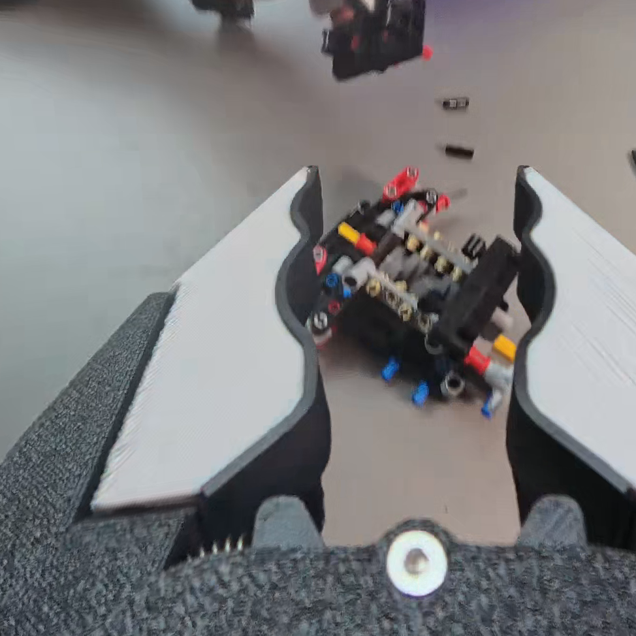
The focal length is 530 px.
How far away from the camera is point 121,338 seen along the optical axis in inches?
3.62

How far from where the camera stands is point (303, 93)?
29.2 centimetres

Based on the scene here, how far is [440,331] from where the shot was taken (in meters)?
0.187

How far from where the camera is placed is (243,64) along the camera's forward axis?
29.9 centimetres

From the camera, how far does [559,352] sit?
76mm

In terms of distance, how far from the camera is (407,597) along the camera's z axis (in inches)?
2.18

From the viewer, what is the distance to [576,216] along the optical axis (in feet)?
0.332

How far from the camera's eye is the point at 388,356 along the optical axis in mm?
228

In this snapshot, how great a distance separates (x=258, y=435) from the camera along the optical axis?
0.244ft
